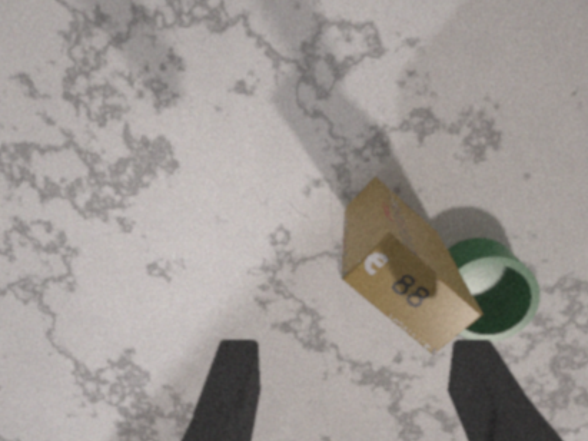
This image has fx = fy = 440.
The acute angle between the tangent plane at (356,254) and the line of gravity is 1°.
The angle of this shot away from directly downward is 20°.
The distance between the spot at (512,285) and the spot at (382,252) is 4.5 inches.
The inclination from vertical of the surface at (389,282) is 90°.
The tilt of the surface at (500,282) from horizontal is 0°.
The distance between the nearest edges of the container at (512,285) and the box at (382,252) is 0.4 inches.
